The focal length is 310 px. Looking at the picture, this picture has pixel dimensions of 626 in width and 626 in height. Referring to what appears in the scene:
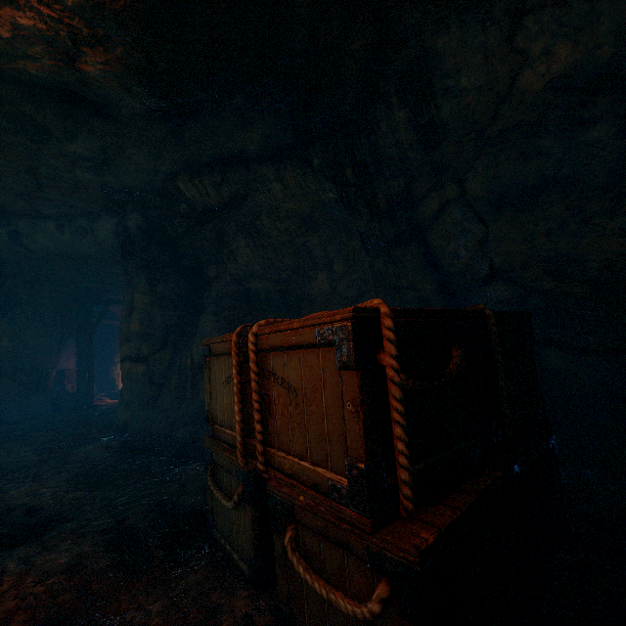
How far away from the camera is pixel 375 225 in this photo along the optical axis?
543cm

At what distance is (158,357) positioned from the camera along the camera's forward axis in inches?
285

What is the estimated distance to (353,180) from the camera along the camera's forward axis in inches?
208

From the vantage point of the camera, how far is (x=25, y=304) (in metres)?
10.5

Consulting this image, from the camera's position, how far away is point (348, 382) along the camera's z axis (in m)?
1.33

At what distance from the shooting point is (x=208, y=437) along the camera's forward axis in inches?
108

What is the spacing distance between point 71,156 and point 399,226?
5.80 meters

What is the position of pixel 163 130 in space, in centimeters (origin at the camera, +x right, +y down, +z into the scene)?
(-233, -285, 489)

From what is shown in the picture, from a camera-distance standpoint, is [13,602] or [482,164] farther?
[482,164]

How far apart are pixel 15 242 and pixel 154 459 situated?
22.6 ft

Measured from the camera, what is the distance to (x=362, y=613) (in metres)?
1.25

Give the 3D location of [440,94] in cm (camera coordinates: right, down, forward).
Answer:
(169, -290, 416)

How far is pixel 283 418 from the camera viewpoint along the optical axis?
180cm

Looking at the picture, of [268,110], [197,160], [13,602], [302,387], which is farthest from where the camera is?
[197,160]

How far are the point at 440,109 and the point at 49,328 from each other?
13.5m

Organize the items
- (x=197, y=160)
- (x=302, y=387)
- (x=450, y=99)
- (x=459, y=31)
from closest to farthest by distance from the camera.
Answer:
(x=302, y=387), (x=459, y=31), (x=450, y=99), (x=197, y=160)

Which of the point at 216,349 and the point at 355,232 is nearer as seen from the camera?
the point at 216,349

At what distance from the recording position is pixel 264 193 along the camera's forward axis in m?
6.05

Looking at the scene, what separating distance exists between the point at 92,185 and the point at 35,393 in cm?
883

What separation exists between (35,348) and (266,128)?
36.7ft

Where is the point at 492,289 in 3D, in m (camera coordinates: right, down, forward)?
(2.76, -0.37, 4.82)

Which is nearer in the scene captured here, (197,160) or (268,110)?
(268,110)

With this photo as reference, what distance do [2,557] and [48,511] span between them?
98 centimetres
